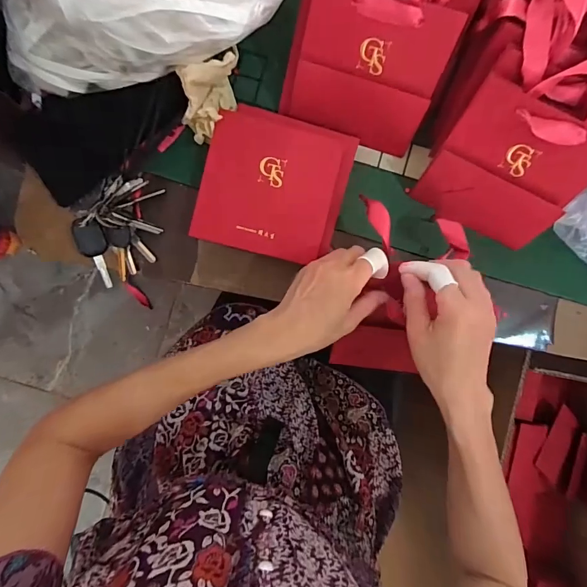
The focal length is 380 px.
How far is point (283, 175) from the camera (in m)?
0.40
